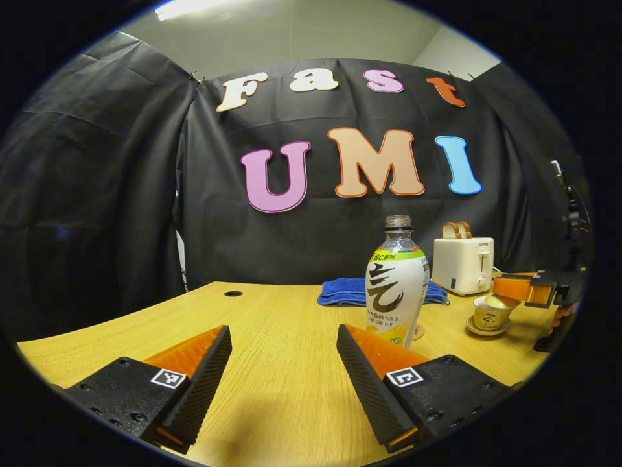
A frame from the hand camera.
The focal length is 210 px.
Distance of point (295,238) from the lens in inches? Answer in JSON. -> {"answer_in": 30}
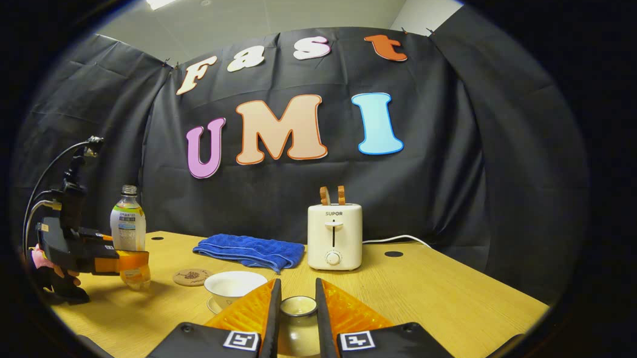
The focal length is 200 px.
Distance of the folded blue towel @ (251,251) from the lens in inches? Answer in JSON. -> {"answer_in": 19}
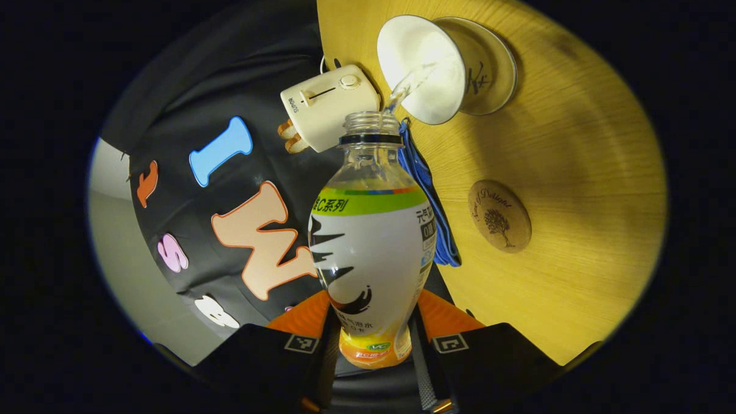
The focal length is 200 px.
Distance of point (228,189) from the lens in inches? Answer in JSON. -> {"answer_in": 21}
